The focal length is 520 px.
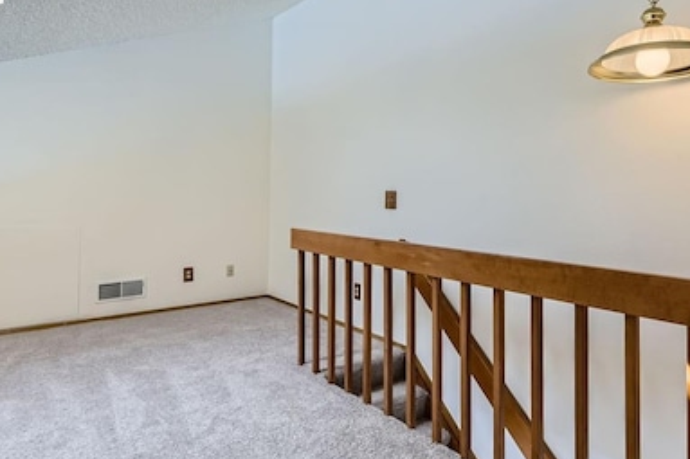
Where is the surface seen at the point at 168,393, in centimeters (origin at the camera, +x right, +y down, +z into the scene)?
(-85, 80, 277)

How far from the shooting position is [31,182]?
12.9ft

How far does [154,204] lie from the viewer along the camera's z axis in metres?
4.41

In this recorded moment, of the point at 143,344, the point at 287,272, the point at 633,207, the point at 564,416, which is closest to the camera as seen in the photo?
the point at 633,207

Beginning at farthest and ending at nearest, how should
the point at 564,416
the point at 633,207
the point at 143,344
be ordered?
the point at 143,344
the point at 564,416
the point at 633,207

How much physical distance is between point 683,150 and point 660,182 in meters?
0.15

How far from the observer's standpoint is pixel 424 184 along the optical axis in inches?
126

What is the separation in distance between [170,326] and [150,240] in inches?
31.1

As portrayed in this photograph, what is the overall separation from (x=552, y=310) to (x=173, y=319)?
2.91 metres

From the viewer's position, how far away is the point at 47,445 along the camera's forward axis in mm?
2295

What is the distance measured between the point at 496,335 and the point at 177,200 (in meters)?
3.33

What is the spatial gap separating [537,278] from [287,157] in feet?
10.8

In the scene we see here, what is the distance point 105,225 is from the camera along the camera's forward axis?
4.23 metres

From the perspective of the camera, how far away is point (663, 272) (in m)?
1.98

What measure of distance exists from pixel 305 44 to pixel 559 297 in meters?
3.45

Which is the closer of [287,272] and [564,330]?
[564,330]

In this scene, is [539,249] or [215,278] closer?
[539,249]

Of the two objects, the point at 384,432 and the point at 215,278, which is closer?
the point at 384,432

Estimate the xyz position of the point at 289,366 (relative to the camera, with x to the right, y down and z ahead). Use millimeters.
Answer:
(-298, 766, 3079)

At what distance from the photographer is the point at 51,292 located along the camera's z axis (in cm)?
407

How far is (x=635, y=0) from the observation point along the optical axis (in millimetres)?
1997

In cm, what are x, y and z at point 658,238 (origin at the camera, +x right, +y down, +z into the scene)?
(127, 4, 199)

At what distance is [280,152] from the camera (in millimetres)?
4741
